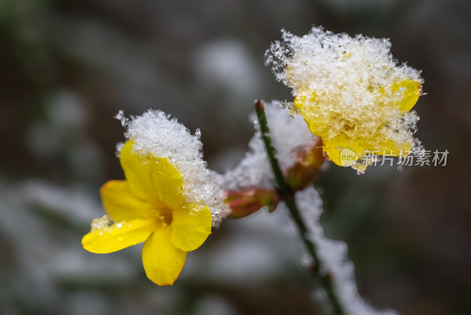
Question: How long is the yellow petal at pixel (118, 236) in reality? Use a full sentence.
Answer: The span of the yellow petal at pixel (118, 236) along its longest direction is 1.1 centimetres.

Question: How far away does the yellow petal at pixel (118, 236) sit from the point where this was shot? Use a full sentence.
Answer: Seen from the camera, the yellow petal at pixel (118, 236) lies at a depth of 9.2 centimetres.

